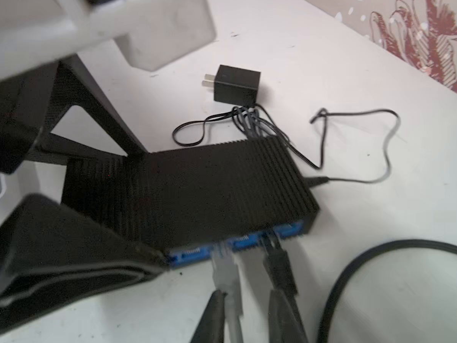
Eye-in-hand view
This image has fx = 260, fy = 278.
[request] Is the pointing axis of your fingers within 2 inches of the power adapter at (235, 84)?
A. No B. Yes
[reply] B. Yes
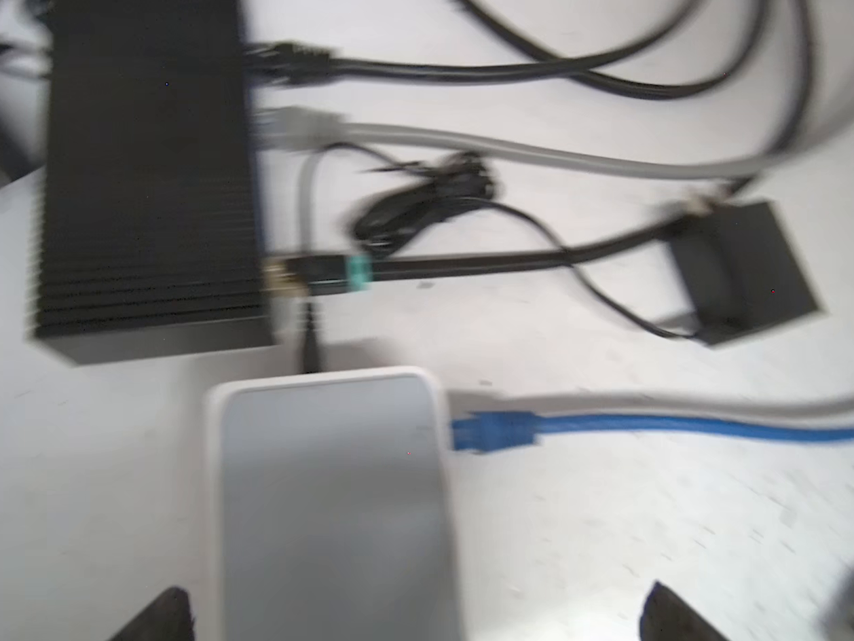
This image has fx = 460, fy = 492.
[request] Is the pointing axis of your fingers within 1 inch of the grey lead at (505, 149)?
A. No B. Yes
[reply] A. No
